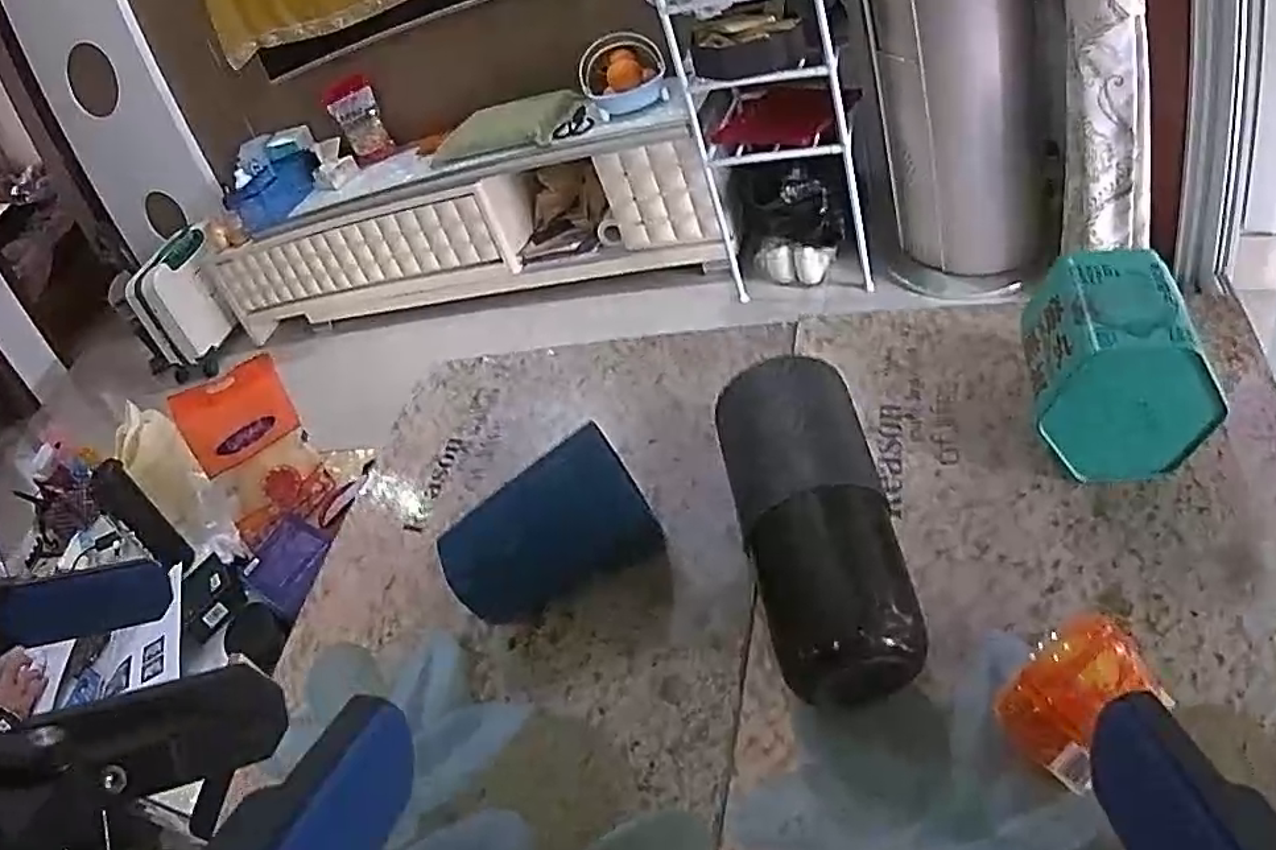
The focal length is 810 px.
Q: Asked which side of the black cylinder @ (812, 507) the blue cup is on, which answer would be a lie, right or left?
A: right
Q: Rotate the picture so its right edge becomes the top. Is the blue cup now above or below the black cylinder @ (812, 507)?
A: below
